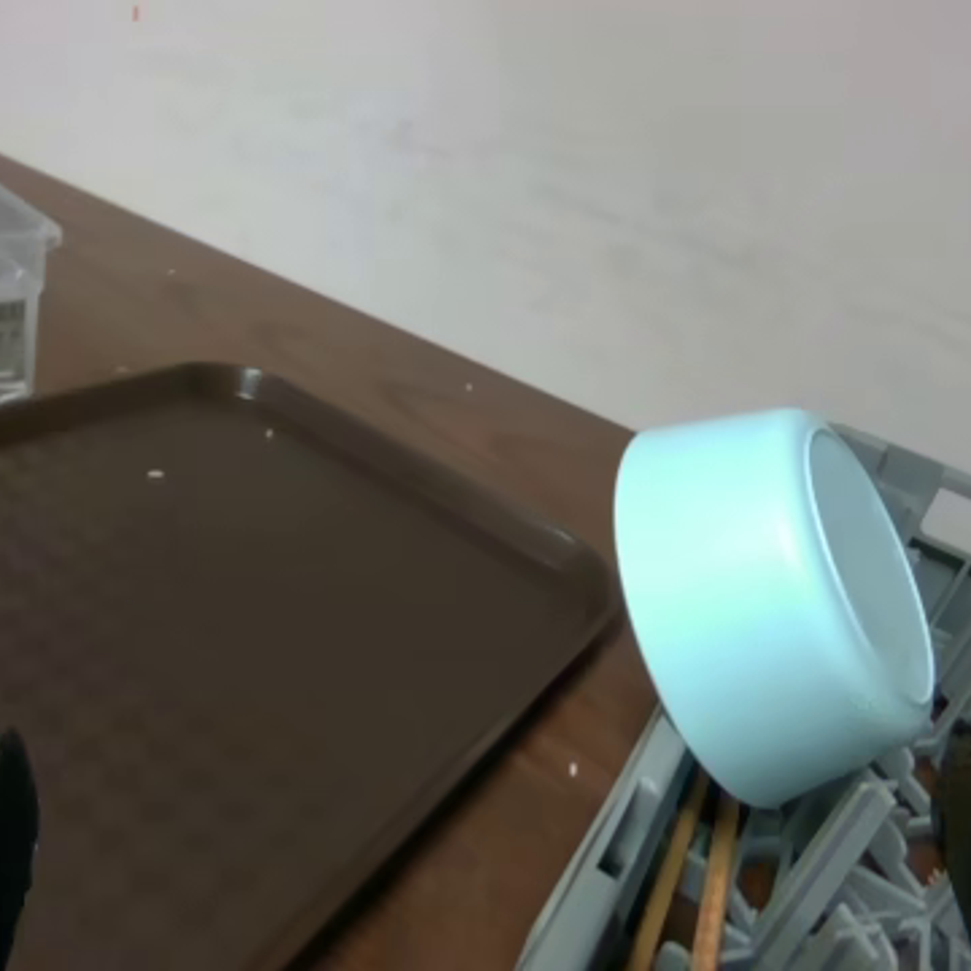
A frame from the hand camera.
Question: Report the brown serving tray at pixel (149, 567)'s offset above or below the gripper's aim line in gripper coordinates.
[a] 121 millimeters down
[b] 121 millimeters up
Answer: a

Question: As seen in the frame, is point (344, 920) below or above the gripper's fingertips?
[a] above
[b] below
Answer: b

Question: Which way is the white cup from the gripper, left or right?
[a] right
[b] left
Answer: a

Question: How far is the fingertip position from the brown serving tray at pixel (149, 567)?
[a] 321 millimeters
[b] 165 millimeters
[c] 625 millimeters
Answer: a

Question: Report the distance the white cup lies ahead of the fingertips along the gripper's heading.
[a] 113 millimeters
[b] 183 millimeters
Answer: a

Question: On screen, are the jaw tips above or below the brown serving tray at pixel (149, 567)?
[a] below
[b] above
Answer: a

